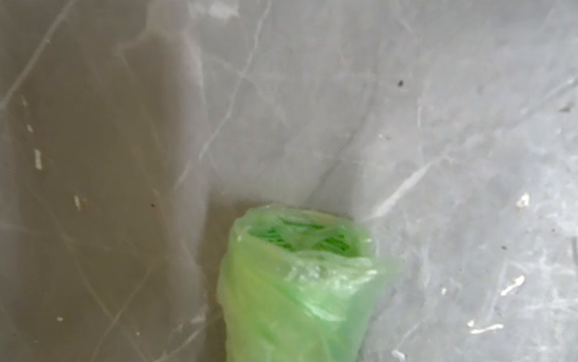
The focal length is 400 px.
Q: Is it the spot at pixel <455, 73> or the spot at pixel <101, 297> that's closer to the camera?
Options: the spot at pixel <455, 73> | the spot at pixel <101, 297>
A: the spot at pixel <455, 73>
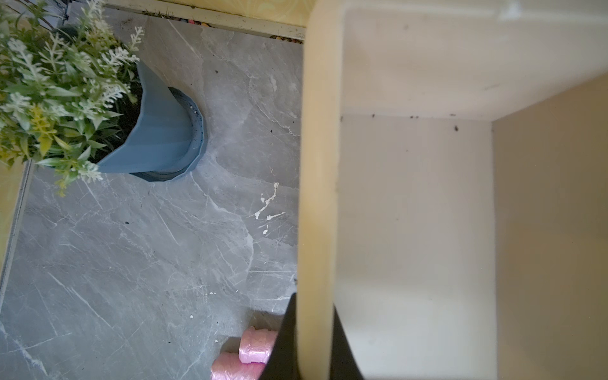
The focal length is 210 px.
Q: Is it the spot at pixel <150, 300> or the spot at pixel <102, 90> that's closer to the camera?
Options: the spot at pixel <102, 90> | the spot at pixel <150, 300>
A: the spot at pixel <102, 90>
